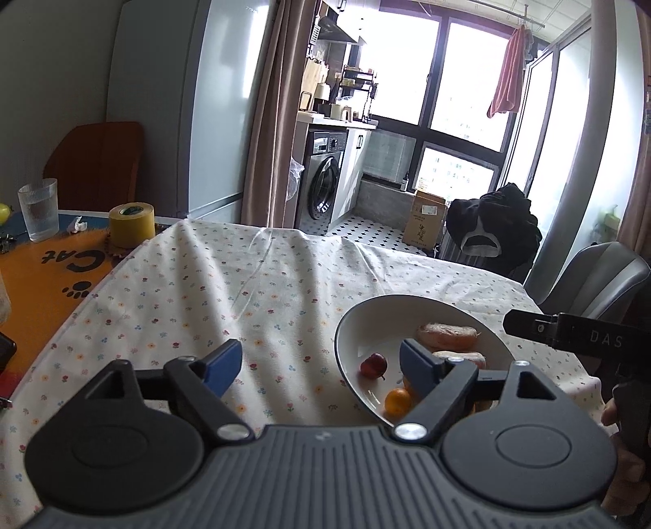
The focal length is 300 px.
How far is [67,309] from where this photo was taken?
0.263m

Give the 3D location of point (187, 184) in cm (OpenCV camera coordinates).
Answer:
(-42.7, -27.4, 87.1)

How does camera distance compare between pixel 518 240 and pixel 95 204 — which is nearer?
pixel 95 204

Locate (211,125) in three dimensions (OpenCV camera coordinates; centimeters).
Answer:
(-35.9, -47.5, 86.0)

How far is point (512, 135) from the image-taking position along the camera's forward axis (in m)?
2.038

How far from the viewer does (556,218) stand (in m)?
1.020

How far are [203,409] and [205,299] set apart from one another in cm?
27.2

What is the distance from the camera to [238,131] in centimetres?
101.0

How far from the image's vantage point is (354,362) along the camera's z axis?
276 millimetres

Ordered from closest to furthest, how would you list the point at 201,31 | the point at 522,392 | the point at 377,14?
the point at 522,392 → the point at 201,31 → the point at 377,14

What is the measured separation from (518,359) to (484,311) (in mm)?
106

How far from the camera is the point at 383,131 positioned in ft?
8.600

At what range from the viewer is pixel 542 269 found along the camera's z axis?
3.624 feet

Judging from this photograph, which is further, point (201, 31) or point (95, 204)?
point (95, 204)

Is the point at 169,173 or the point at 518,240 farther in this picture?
the point at 518,240

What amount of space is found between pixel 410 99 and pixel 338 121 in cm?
116.8

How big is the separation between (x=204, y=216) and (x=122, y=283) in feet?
2.418

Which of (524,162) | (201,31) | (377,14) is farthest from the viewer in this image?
(377,14)

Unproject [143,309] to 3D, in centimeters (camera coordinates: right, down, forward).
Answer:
(-20.0, 4.3, 29.6)

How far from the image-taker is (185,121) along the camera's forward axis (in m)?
0.774

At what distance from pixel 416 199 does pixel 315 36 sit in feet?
5.027

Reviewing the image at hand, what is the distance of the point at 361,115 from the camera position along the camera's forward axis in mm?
2396

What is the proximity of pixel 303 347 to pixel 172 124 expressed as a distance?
2.801 feet
